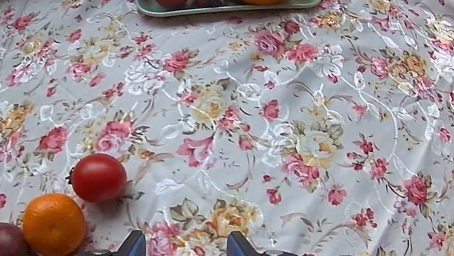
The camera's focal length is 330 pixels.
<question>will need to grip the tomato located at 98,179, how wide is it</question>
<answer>1.4 inches</answer>
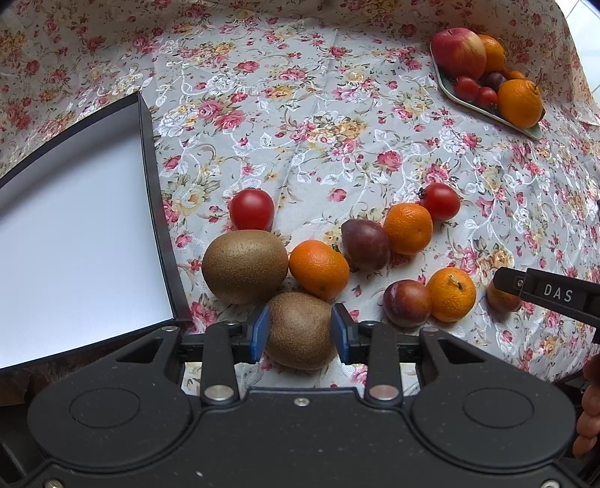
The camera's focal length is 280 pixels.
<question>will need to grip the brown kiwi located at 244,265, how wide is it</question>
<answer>2.1 inches</answer>
